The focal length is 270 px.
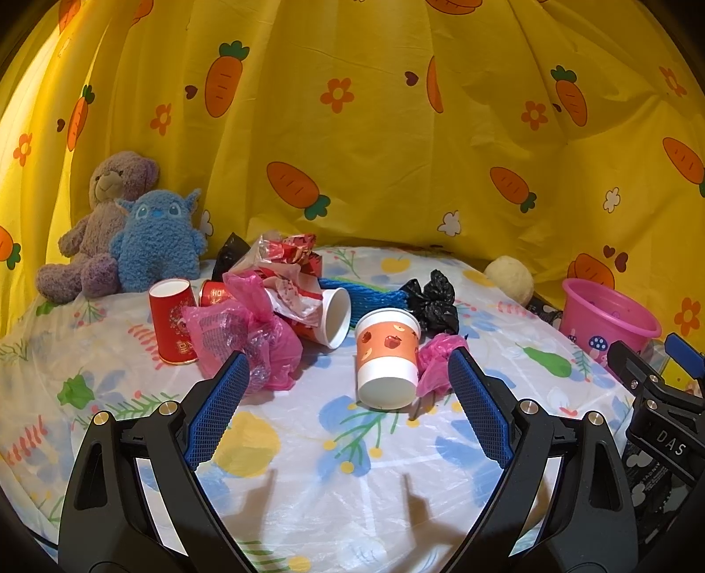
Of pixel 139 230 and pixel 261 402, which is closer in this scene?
pixel 261 402

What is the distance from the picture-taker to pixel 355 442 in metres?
0.198

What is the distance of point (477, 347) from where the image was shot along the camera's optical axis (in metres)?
0.333

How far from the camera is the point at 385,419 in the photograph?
22.4cm

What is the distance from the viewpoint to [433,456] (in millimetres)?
185

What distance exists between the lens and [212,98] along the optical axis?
39.6 cm

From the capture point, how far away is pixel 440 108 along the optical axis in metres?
0.422

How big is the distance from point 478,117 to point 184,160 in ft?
2.284

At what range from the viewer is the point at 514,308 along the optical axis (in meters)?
0.428

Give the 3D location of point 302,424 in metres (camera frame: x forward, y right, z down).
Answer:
(0.212, -0.044, 0.121)

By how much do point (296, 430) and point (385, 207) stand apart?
463mm

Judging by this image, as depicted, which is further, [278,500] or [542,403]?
[542,403]

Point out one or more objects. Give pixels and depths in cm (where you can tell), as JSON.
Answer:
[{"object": "pink bucket", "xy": [609, 320]}, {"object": "black bag", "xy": [434, 300], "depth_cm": 34.9}, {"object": "red cup", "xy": [172, 321], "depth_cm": 23.9}, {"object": "crumpled pink bag", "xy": [437, 362], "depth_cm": 22.0}, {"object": "orange-and-white paper cup", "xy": [388, 355], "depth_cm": 22.6}, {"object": "bigger pink bag", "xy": [247, 336], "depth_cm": 22.6}]

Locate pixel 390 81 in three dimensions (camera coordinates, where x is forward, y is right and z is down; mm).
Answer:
(401, 74, -389)

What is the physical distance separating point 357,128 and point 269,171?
20.4 centimetres

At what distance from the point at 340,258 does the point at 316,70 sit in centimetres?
42.6

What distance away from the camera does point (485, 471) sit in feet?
0.538

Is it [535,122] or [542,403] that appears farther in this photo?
[535,122]
